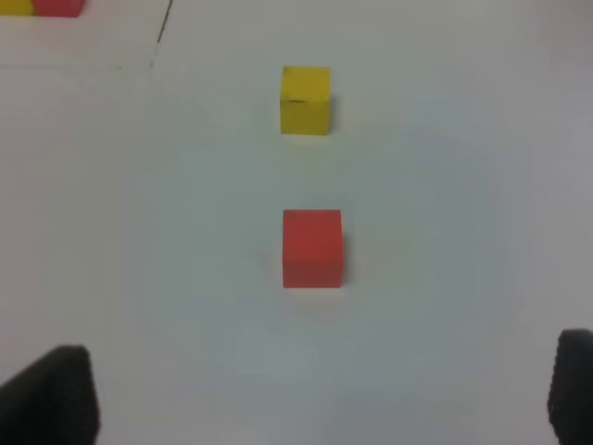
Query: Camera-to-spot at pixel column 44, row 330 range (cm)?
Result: 37.2 cm.
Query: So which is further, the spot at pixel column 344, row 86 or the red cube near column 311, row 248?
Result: The spot at pixel column 344, row 86.
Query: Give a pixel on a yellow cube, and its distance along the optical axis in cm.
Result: column 306, row 99, 44.8 cm
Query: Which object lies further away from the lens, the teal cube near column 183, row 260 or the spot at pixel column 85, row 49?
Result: Not in view.
